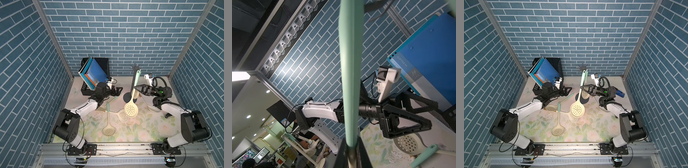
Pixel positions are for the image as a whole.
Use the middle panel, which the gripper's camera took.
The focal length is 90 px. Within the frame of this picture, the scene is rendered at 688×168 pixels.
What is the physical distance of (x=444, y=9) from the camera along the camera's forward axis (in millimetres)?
392

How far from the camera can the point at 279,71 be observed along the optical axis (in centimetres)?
80.3

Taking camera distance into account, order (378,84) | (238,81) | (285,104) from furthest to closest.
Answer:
(285,104) > (238,81) > (378,84)

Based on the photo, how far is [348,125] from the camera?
6.7 centimetres

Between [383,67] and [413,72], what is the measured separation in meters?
0.209

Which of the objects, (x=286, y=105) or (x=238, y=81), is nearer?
(x=238, y=81)

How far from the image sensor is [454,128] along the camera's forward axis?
288 mm

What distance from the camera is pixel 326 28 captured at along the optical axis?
707mm

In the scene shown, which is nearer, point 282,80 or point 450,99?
point 450,99

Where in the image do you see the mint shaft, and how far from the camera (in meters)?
(351,73), 0.050 meters

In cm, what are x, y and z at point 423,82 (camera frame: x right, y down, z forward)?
(29.9, -0.5, 33.8)

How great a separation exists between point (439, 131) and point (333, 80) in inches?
26.05

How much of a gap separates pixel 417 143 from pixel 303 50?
86.0 cm

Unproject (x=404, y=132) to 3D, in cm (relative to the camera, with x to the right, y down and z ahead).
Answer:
(12.3, 9.1, 18.1)

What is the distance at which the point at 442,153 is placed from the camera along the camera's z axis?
0.925ft

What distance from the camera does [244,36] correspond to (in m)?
1.913

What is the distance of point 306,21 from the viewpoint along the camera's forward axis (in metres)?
0.709

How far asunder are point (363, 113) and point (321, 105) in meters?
0.179
